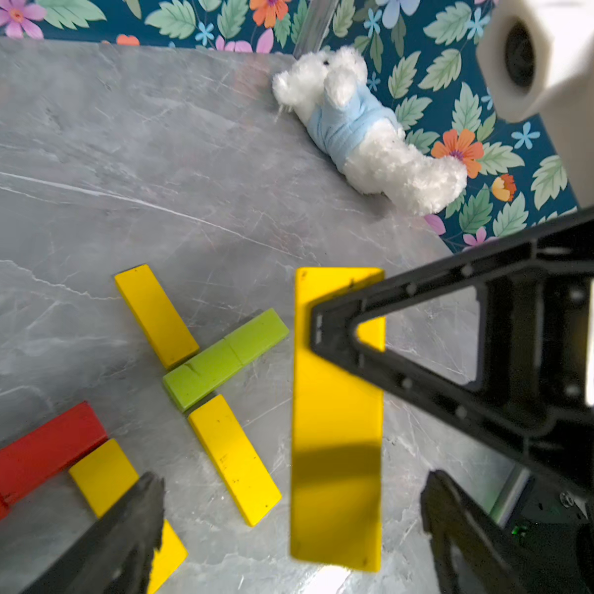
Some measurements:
**Work out how the tool tip must move in its own frame to touch the long yellow bar. Tell me briefly.**
1 cm right, 1 cm up and 2 cm forward.

